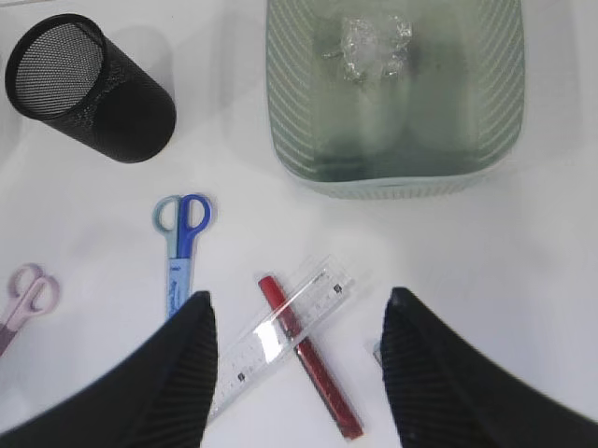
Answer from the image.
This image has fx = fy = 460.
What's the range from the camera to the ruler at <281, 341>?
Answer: The depth is 13.3 inches.
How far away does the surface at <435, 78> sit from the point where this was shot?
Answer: Close to 14.0 inches.
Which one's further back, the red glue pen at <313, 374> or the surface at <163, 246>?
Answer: The farther one is the surface at <163, 246>.
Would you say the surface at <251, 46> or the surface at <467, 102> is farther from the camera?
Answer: The surface at <251, 46> is further away.
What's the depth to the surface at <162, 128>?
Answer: Roughly 15.5 inches.
